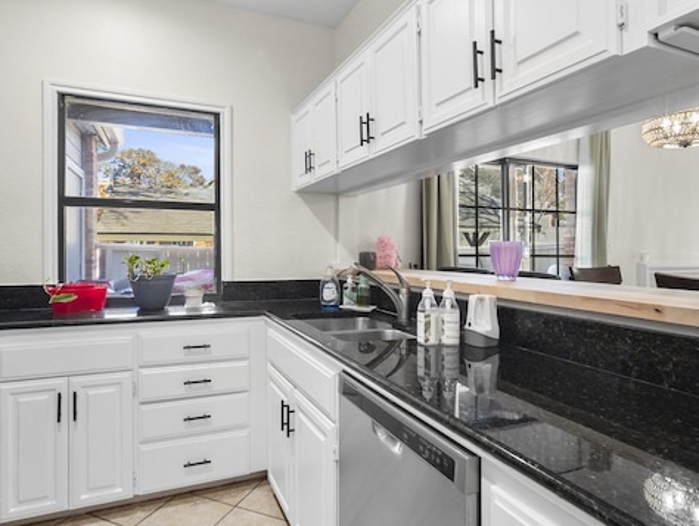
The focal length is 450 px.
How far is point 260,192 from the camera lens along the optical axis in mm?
2945

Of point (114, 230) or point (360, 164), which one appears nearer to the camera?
point (360, 164)

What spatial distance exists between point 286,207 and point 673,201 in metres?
2.76

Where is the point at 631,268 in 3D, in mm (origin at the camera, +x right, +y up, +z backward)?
(2083, -40, -3412)

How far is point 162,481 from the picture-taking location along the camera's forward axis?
2158 mm

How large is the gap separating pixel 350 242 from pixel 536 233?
179 cm

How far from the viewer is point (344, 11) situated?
2.95m

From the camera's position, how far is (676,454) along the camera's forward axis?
76 cm

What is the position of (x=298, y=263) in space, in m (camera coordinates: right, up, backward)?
(-0.35, 0.00, -3.05)

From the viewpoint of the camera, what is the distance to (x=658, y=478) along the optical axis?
2.21 feet

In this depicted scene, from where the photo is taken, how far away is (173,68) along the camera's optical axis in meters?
2.72

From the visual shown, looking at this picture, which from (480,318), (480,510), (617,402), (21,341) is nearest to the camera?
(480,510)

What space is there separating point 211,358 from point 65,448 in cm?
72

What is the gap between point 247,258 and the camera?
291 centimetres

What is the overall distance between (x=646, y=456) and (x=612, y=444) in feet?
0.18

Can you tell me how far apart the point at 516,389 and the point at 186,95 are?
257 cm

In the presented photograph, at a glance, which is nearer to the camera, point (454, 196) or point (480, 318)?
point (480, 318)

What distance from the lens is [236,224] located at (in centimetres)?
289

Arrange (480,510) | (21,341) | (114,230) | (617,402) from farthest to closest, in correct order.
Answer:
1. (114,230)
2. (21,341)
3. (617,402)
4. (480,510)

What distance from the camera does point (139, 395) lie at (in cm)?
210

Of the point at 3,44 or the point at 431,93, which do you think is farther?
the point at 3,44

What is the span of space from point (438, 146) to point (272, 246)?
150 centimetres

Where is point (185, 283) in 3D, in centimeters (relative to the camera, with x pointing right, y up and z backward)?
(-106, -13, -285)
